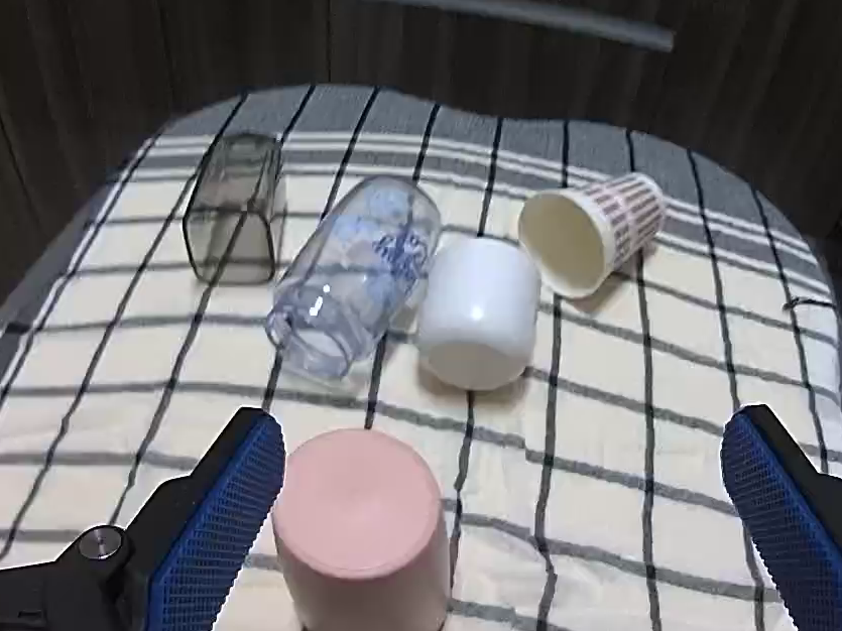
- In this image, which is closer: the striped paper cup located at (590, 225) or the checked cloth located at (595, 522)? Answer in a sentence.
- Between the striped paper cup located at (590, 225) and the checked cloth located at (595, 522), the one that comes first in depth is the checked cloth.
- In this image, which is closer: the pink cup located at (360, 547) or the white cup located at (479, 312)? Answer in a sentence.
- Between the pink cup located at (360, 547) and the white cup located at (479, 312), the one that comes first in depth is the pink cup.
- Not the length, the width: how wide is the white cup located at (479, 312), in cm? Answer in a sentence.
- In reality, the white cup located at (479, 312) is 6.4 cm wide.
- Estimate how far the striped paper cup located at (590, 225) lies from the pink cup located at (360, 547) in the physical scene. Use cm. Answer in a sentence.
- The pink cup located at (360, 547) and the striped paper cup located at (590, 225) are 24.8 cm apart.
